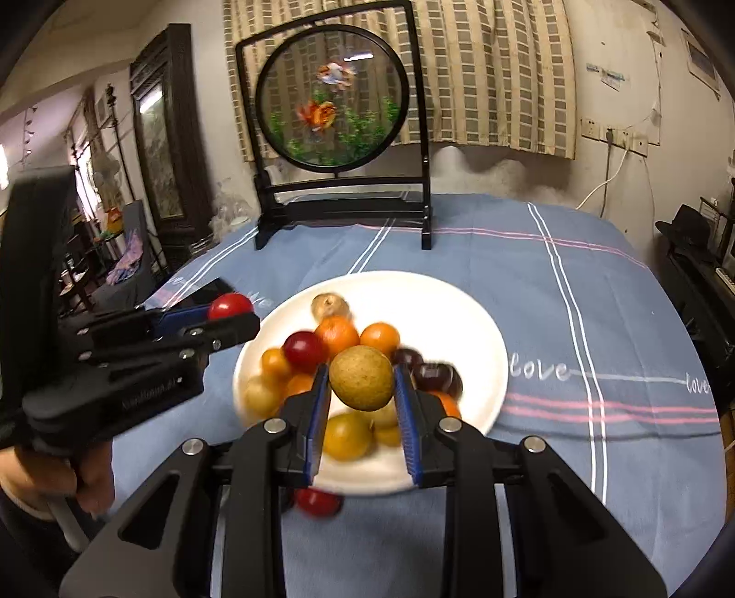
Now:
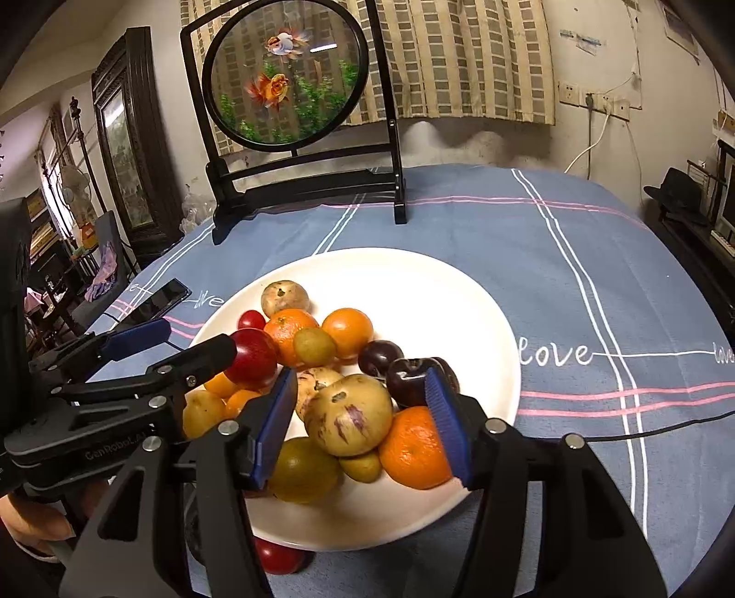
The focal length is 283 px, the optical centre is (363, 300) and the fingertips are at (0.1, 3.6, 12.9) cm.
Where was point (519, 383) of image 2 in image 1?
[504, 390]
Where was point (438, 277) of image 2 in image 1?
[452, 300]
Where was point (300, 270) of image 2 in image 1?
[342, 285]
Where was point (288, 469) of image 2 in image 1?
[336, 435]
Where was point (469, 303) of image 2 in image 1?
[475, 323]
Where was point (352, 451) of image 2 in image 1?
[386, 420]
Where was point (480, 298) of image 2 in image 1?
[483, 320]
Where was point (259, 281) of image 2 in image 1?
[307, 291]
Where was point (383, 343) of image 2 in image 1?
[409, 350]
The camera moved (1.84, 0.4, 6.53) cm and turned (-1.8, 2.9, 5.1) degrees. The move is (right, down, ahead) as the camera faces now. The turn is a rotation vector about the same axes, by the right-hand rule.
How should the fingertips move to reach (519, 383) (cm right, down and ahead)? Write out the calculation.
Same point in image 1: (504, 390)
Lens distortion: too large to triangulate
Depth: about 14.1 cm
Right of the camera: about 9.0 cm
Down from the camera: about 4.8 cm
From the fingertips = (right, down, depth) - fingertips = (9.0, 4.8, 14.1) - (0.1, 3.6, 12.9) = (8.9, 1.2, 1.2) cm
Between the fingers? no
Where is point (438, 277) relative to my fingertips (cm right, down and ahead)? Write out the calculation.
Same point in image 1: (452, 300)
Lens distortion: small
Corrected for the turn = (452, 300) rotated by (1.8, -2.9, -5.1) degrees = (436, 284)
Parallax in y = 284 - 277 = 7 px, too small to triangulate
Depth: about 23.6 cm
Right of the camera = (x - centre x) * depth / focal length = (438 - 363) * 23.6 / 283 = 6.3 cm
Down from the camera = (y - centre y) * depth / focal length = (277 - 300) * 23.6 / 283 = -1.9 cm
From the fingertips = (right, down, depth) - fingertips = (6.3, -1.9, 23.6) - (0.1, 3.6, 12.9) = (6.2, -5.5, 10.7) cm
Between the fingers? no
